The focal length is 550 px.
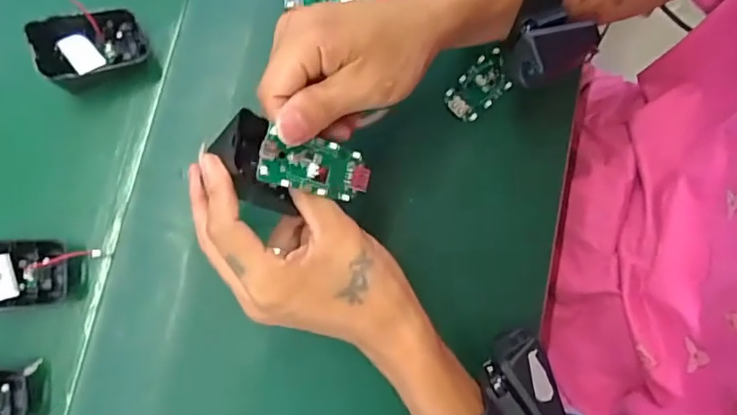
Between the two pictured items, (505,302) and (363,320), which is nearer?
(363,320)

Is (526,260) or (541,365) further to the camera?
(526,260)

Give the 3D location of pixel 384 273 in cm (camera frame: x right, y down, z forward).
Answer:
(0.9, 3.6, 29.8)

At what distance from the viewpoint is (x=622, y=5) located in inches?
15.07

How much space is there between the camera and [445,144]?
395 mm

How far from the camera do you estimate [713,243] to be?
0.36 m

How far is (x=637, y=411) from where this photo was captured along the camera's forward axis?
1.421ft

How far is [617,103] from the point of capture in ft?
1.63

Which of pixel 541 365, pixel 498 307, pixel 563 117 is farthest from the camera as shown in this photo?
pixel 563 117

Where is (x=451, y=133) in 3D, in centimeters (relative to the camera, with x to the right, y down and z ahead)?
(6.0, -5.3, 39.6)

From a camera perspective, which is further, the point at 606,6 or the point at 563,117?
the point at 563,117

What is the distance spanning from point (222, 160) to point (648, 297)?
33.6cm

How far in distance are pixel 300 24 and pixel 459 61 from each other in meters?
0.16

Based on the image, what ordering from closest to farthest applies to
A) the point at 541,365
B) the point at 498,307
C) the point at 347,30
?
the point at 347,30
the point at 541,365
the point at 498,307

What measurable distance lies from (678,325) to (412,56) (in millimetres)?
285

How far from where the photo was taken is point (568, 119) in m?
0.42

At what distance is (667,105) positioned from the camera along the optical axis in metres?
0.45

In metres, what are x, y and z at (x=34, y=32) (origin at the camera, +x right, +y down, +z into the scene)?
(-0.218, -0.114, 0.356)

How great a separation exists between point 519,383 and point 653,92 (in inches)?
11.47

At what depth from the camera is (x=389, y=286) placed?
29.7 cm

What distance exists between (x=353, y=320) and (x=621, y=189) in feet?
0.90

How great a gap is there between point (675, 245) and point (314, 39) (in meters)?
0.30

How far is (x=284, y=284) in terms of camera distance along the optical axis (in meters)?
0.28
